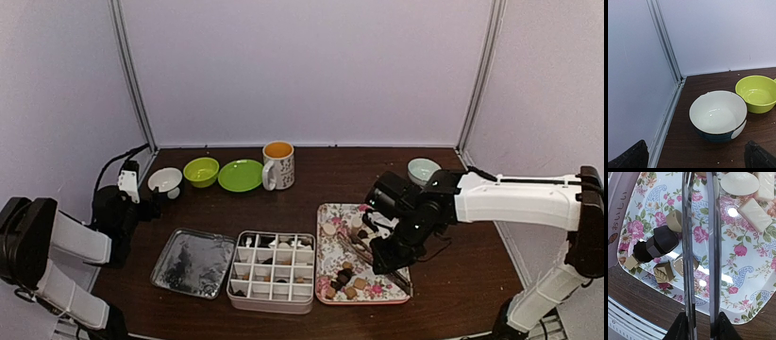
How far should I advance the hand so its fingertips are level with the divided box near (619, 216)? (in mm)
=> 83 millimeters along the approach axis.
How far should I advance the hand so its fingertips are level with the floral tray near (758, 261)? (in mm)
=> 62 millimeters along the approach axis.
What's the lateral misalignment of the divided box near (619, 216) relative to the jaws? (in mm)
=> Best guess: 107 millimeters to the left.
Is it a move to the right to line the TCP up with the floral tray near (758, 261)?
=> Yes
